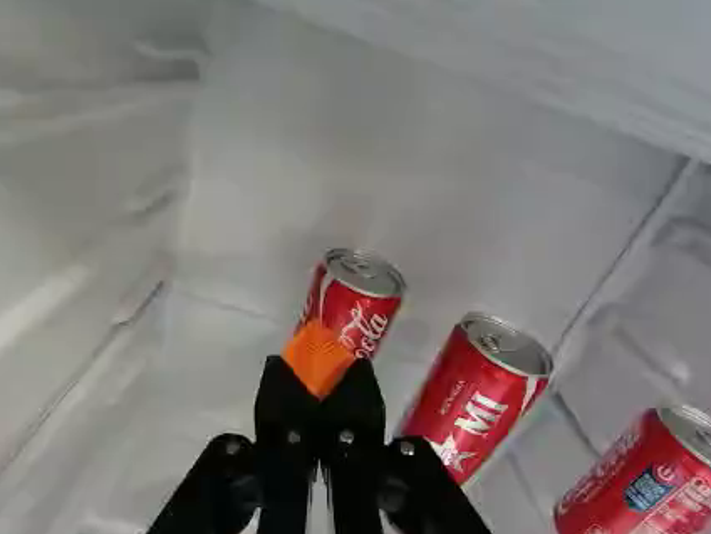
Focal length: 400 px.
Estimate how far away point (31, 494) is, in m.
0.21
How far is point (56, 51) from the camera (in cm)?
13.9
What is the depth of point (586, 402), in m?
0.35
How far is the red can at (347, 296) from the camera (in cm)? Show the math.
Physical span ≈ 5.2 cm
Edge pixels: (314, 279), (391, 320)
Span in pixels = √((391 - 314)² + (320 - 279)²) = 87 px
Depth = focal length · physical span / span in pixels = 400 · 5.2 / 87 = 23.9 cm
